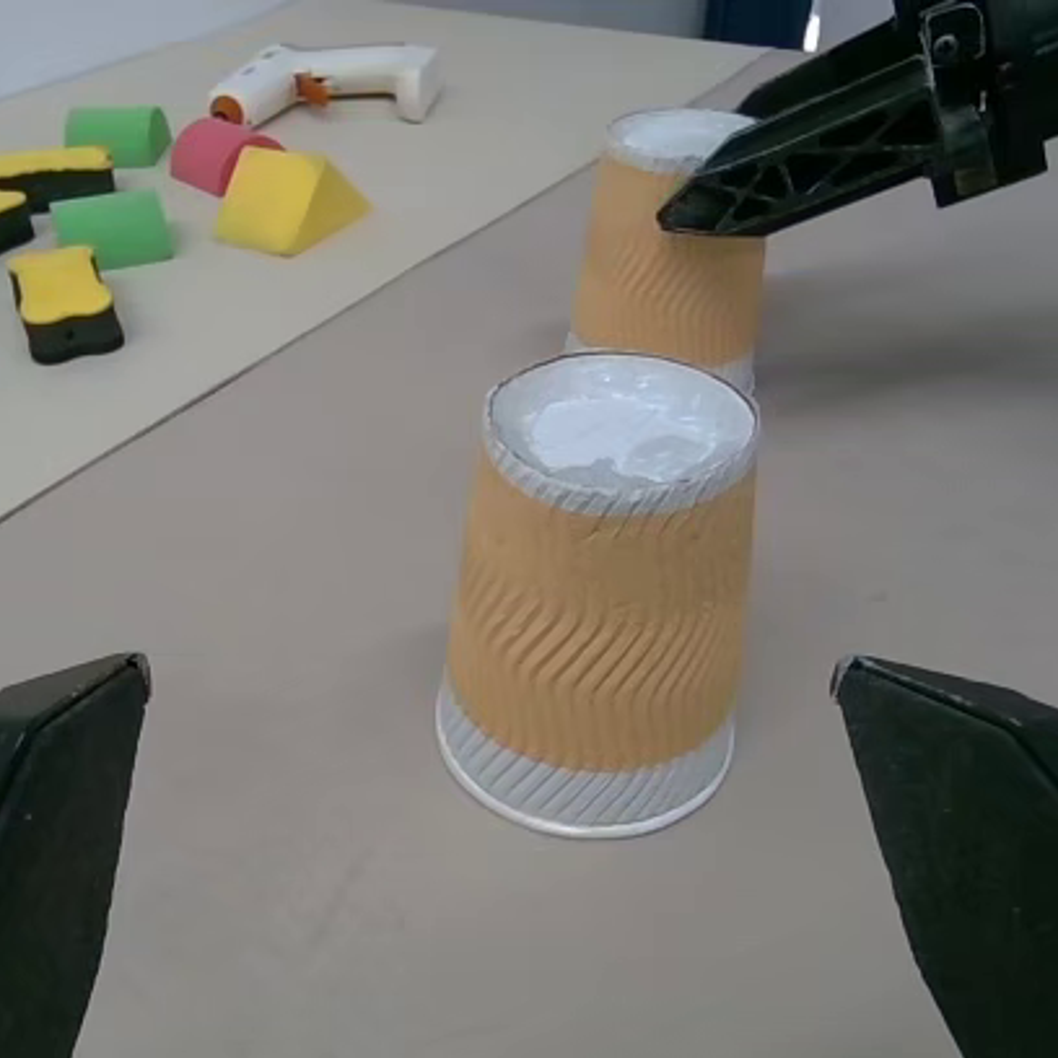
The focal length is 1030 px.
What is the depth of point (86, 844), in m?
0.084
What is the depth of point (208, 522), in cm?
30.9
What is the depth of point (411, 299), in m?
0.422
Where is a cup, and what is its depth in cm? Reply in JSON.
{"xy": [597, 623], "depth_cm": 18.7}
